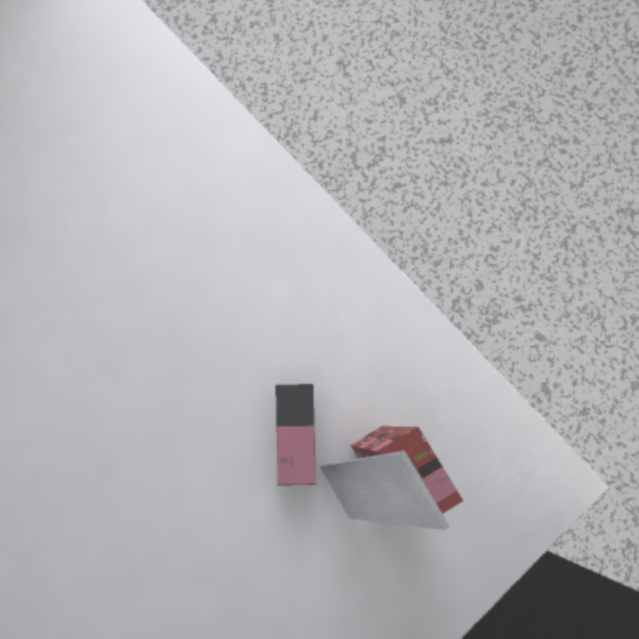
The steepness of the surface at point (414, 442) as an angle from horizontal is 0°.
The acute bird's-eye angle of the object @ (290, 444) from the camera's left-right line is 88°.
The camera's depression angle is 79°.
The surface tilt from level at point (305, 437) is 0°.
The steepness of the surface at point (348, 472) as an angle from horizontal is 78°.
